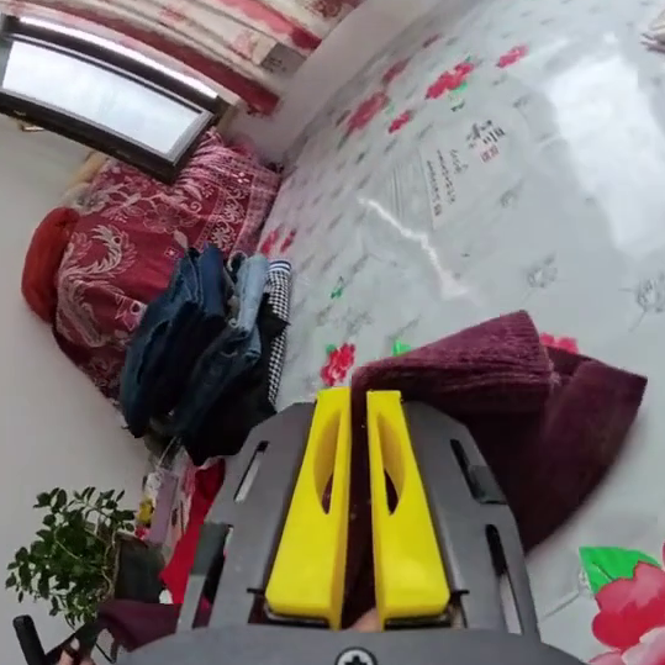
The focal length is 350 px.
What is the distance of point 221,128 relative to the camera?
1.546 m

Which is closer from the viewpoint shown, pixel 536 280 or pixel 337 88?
pixel 536 280

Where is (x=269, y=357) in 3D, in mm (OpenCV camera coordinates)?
(-128, 48, 698)

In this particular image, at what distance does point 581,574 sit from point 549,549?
0.035m

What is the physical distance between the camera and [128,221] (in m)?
1.142

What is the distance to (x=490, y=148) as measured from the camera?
1.649 feet

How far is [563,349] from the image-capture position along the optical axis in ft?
0.940

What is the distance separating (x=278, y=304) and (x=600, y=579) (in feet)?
2.513

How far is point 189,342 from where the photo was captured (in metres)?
0.604

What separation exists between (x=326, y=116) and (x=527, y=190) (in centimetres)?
134.9

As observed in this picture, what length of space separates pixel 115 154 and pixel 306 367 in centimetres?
132.7

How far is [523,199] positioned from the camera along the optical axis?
0.405 meters

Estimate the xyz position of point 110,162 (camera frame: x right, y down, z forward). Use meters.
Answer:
(-0.952, -0.781, 1.263)

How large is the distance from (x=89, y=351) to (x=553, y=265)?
5.051ft

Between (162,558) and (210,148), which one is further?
(210,148)

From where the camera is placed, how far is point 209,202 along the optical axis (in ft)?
4.433

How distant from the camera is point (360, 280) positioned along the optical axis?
0.638 m

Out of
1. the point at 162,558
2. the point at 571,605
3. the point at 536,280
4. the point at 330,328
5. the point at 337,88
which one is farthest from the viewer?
the point at 337,88

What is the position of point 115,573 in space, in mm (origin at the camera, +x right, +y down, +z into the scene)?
(-593, 609, 664)

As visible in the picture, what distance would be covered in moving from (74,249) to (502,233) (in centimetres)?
129.6

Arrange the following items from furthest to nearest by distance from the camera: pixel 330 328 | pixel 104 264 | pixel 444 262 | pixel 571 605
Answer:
pixel 104 264, pixel 330 328, pixel 444 262, pixel 571 605

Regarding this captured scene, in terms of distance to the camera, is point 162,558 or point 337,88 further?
point 337,88

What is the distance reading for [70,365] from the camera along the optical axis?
4.228 ft
